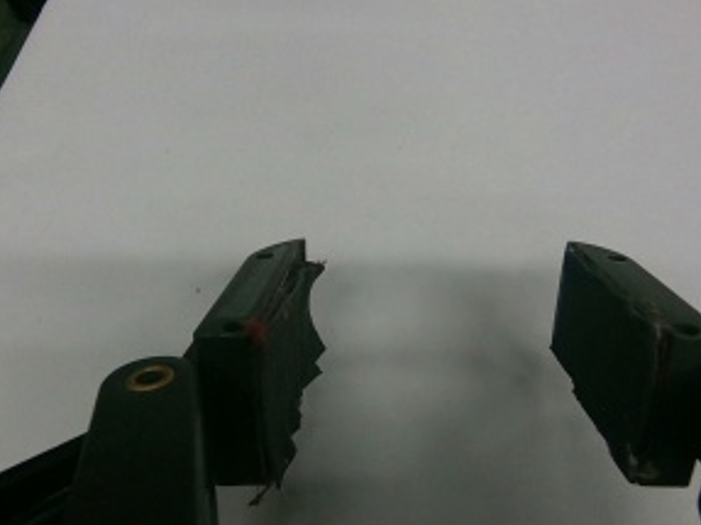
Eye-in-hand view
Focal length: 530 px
- Figure out whether the spot at pixel (643, 338) or the spot at pixel (409, 282) is nearer the camera.
- the spot at pixel (643, 338)
- Please report the distance between the lens and the spot at pixel (443, 189).
- ~13.7 cm
- Camera distance of the spot at pixel (519, 506)?
- ~9.7 cm
- Depth check: which is nearer the camera, the spot at pixel (133, 194) or the spot at pixel (316, 343)?
- the spot at pixel (316, 343)
- How far away from the viewer does the spot at pixel (672, 521) sit?
- ~8.6 cm
- What is the Euclidean distance between the spot at pixel (519, 506) and the spot at pixel (672, 521)?
- ~2.6 cm
